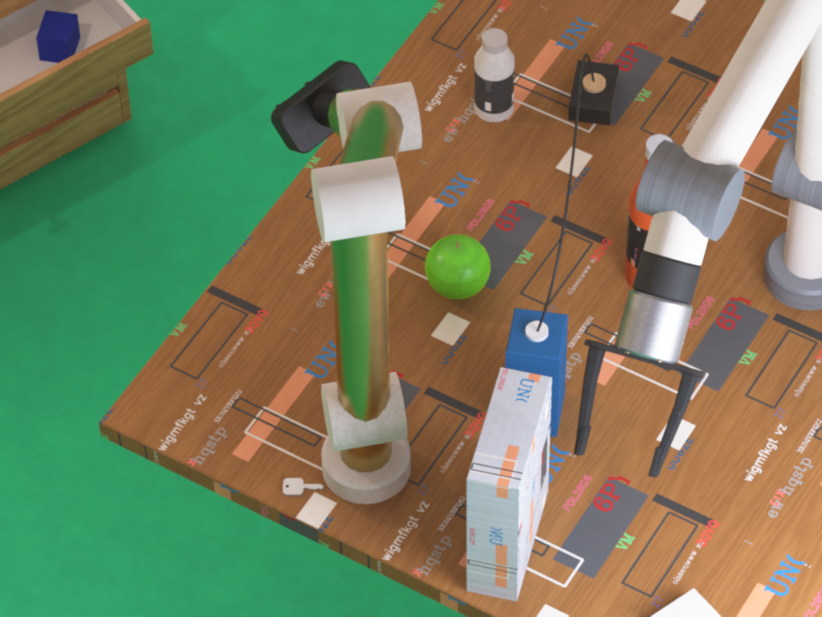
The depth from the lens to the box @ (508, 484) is 3.44 m.
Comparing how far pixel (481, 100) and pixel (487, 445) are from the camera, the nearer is pixel (487, 445).
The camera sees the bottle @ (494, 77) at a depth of 3.97 m.
